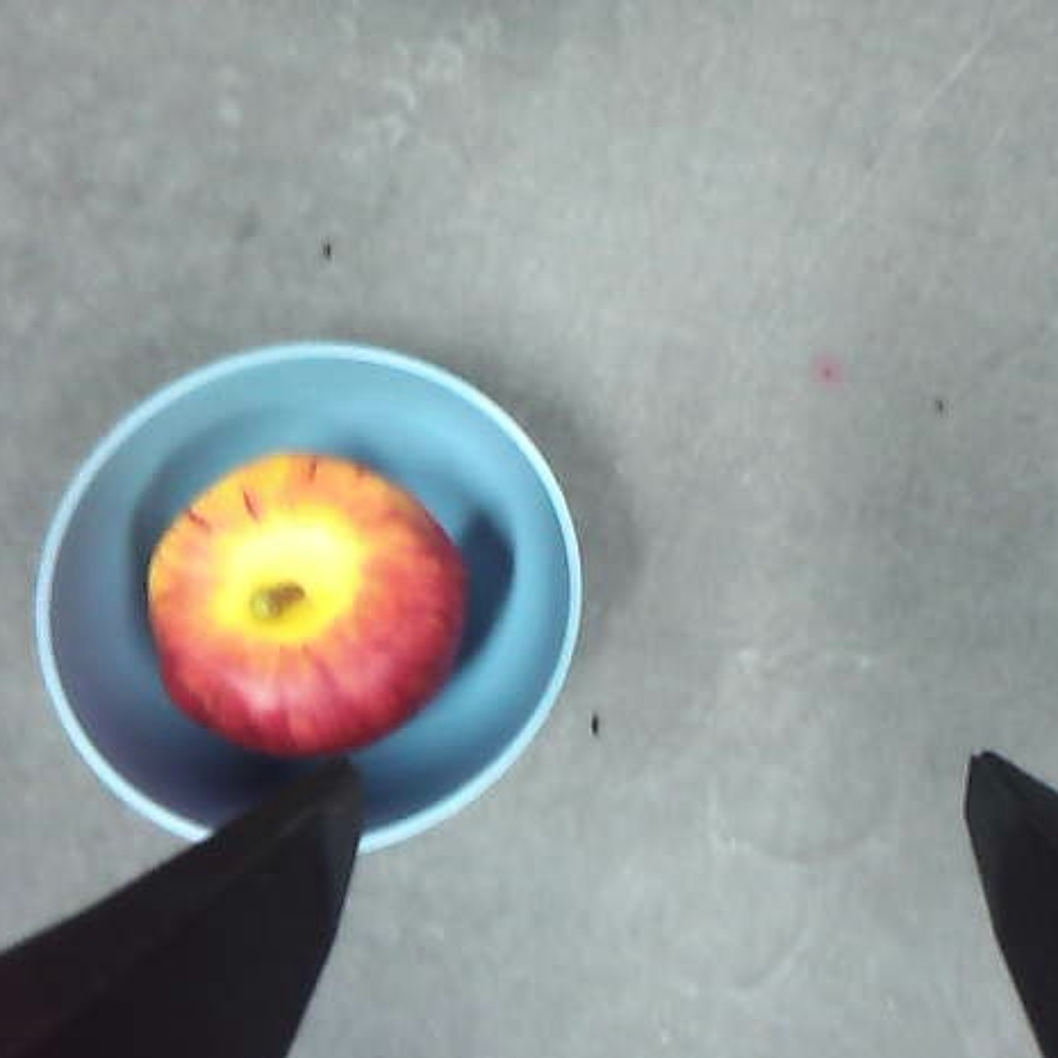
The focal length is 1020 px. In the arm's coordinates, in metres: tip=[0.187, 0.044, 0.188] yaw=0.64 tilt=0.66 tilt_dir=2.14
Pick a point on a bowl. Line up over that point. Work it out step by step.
Bowl: at (510, 488)
Going straight down, the gripper lands at: (622, 822)
Gap right in the picture ≈ -0.034 m
Gap up in the picture ≈ 0.084 m
Picture right, in the arm's axes = (cos(yaw), sin(yaw)) = (cos(0.64), sin(0.64)) = (0.802, 0.597)
Picture up, in the arm's axes = (-sin(yaw), cos(yaw)) = (-0.597, 0.802)
Move = gap right * picture right + gap up * picture up = -0.034 * (0.802, 0.597) + 0.084 * (-0.597, 0.802) = (-0.077, 0.047) m
New position = tip + move = (0.187, 0.044) + (-0.077, 0.047) = (0.110, 0.091) m
Distance to move = sqrt((-0.077)^2 + 0.047^2) = 0.090 m
Lined up already (within 0.02 m)? 0.090 >= 0.02, so no
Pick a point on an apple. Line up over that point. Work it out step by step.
Apple: at (310, 599)
Going straight down, the gripper lands at: (622, 822)
Gap right in the picture ≈ -0.072 m
Gap up in the picture ≈ 0.045 m
Picture right, in the arm's axes = (cos(yaw), sin(yaw)) = (cos(0.64), sin(0.64)) = (0.802, 0.597)
Picture up, in the arm's axes = (-sin(yaw), cos(yaw)) = (-0.597, 0.802)
Move = gap right * picture right + gap up * picture up = -0.072 * (0.802, 0.597) + 0.045 * (-0.597, 0.802) = (-0.085, -0.007) m
New position = tip + move = (0.187, 0.044) + (-0.085, -0.007) = (0.102, 0.037) m
Distance to move = sqrt((-0.085)^2 + (-0.007)^2) = 0.085 m
Lined up already (within 0.02 m)? 0.085 >= 0.02, so no
